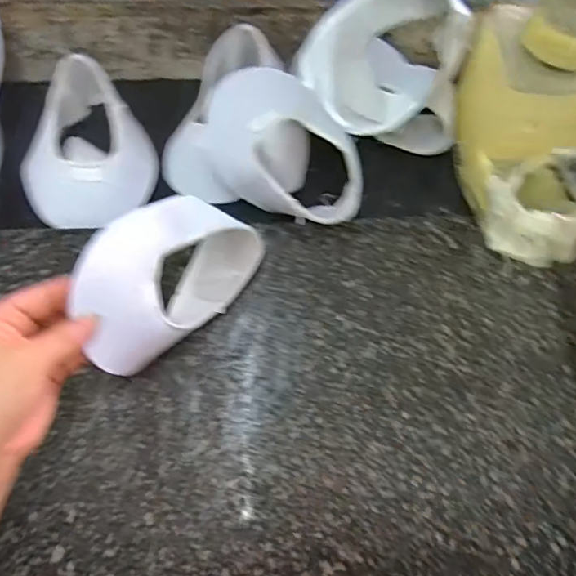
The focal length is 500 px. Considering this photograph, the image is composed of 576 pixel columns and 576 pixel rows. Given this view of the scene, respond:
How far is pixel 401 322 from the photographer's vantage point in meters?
0.447

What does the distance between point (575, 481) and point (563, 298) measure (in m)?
0.160

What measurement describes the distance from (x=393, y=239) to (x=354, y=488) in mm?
228

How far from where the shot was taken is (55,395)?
0.341 metres

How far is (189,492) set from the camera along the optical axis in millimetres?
384

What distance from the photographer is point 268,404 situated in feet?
1.362

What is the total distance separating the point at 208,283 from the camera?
0.442 m

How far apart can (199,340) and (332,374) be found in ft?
0.388

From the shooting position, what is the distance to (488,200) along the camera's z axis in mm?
466

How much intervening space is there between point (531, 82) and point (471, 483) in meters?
0.337

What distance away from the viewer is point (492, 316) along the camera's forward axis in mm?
453

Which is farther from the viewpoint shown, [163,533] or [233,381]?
[233,381]

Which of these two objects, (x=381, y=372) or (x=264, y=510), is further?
(x=381, y=372)

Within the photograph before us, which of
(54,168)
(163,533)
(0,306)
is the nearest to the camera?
(0,306)

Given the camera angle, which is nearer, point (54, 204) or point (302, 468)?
point (302, 468)

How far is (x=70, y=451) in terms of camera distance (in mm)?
392

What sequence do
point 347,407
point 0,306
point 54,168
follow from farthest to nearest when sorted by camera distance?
point 54,168, point 347,407, point 0,306

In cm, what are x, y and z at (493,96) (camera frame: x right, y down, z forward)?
(18.4, -17.3, 45.3)

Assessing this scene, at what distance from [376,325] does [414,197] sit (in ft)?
0.536

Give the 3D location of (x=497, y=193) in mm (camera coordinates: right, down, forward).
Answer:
(192, -87, 461)

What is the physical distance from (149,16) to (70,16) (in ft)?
0.249

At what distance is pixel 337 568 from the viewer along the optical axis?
1.219 feet

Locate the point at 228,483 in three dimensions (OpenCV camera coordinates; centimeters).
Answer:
(-4.7, 15.5, 39.0)
